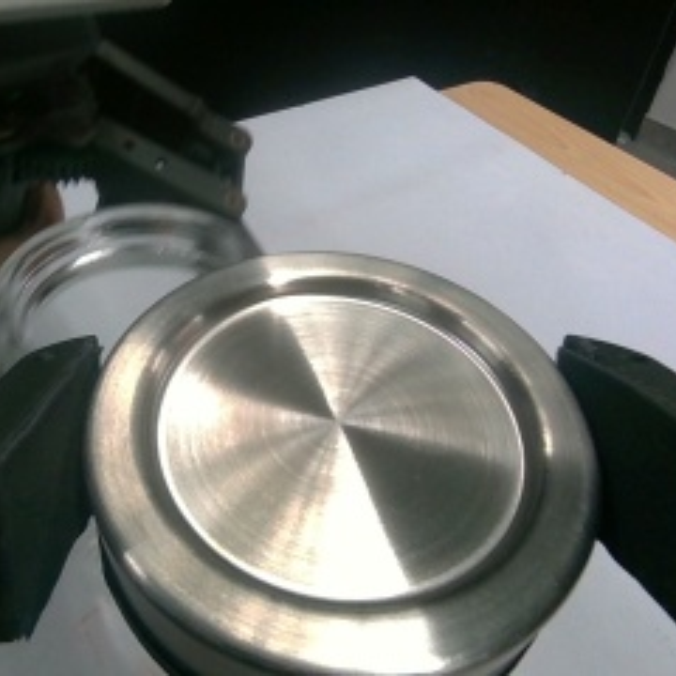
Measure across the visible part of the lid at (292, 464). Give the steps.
Actual size: about 6.3 cm
Endpoints: (91, 464), (592, 464)
Size in pixels = 592 - 91 = 501 px
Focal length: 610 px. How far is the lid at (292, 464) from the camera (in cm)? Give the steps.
Distance from the camera = focal length * actual size / size in pixels = 610 * 6.3 / 501 = 7.7 cm
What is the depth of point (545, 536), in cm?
7.1
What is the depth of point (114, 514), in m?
0.071
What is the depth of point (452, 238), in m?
0.416
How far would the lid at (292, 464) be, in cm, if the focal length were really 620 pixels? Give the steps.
Distance from the camera = focal length * actual size / size in pixels = 620 * 6.3 / 501 = 7.8 cm
